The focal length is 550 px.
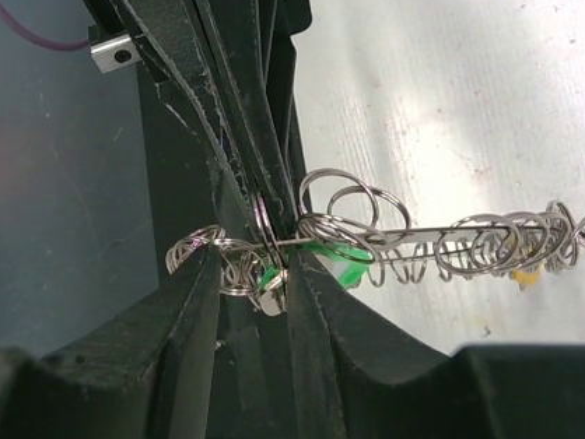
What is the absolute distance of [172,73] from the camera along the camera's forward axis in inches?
5.55

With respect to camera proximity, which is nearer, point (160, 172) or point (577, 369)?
point (577, 369)

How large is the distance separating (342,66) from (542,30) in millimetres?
139

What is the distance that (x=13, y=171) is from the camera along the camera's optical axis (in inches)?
23.93

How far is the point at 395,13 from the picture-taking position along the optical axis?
1.314 ft

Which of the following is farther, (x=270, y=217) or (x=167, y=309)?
(x=270, y=217)

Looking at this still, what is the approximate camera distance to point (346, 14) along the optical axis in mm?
419

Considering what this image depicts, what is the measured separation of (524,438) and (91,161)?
0.562 meters

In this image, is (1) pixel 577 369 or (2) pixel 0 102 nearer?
(1) pixel 577 369

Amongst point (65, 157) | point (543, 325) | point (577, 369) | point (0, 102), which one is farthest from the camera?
point (0, 102)

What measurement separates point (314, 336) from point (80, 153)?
52.4 cm

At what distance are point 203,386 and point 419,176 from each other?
0.976ft

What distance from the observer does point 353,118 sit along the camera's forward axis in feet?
1.350

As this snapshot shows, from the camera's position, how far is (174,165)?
0.491 m

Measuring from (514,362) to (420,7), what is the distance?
0.399 meters

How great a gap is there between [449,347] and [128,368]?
0.328 metres

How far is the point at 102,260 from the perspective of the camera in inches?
20.76

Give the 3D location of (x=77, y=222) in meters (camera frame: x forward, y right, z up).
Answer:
(0.549, -0.218, -0.003)

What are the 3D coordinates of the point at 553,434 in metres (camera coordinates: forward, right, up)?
(0.032, 0.015, -0.012)

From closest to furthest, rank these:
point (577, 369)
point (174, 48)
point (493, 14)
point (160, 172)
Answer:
point (577, 369) < point (174, 48) < point (493, 14) < point (160, 172)

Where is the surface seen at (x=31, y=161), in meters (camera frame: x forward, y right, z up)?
(0.592, -0.289, 0.064)

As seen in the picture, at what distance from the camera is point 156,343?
8.2cm

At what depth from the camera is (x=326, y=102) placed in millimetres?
423
